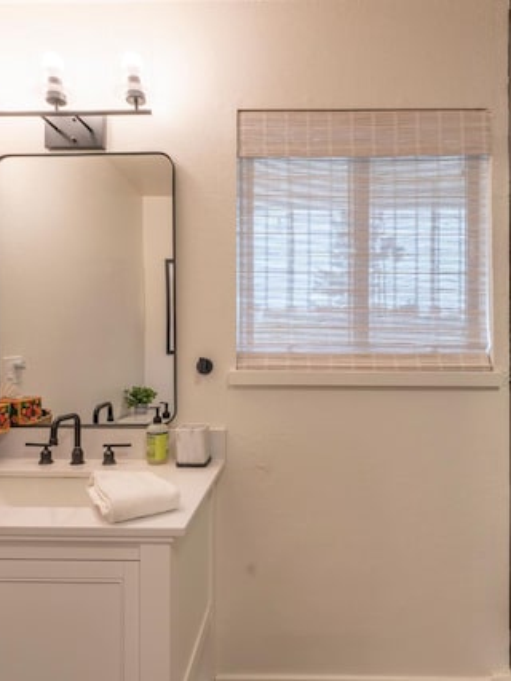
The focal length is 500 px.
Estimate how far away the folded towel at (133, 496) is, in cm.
111.5
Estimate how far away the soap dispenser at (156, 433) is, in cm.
163.0
